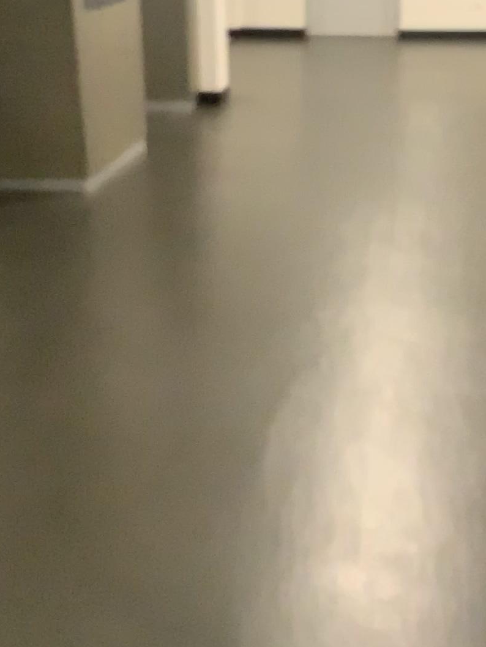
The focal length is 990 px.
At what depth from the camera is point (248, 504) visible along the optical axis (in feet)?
8.06

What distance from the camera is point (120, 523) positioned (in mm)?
2391

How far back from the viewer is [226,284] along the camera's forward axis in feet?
12.5

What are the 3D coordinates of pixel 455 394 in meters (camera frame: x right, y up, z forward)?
(0.64, -0.21, 2.94)

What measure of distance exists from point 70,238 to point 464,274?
5.64ft

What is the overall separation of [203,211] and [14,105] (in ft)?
3.55

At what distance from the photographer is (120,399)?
2981 millimetres

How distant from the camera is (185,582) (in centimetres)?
218

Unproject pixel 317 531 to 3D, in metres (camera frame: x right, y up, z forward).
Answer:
(0.18, -0.49, 2.34)

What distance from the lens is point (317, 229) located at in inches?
173

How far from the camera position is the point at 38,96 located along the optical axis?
480 centimetres

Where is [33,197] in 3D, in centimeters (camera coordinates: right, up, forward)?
(-103, 62, 489)

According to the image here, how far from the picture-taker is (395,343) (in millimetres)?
3278

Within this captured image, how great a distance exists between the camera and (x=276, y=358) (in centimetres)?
322
